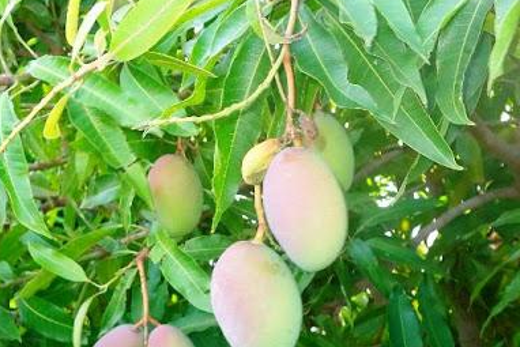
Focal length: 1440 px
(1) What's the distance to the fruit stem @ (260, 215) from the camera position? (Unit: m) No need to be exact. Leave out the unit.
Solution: 1.29
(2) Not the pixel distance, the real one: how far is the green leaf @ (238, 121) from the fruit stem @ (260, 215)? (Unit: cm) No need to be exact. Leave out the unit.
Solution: 13
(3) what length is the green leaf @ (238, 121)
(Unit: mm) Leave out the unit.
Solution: 188
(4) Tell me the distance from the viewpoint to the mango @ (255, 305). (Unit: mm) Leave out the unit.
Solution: 1285
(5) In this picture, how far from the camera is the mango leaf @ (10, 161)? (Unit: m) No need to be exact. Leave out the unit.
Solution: 1.48
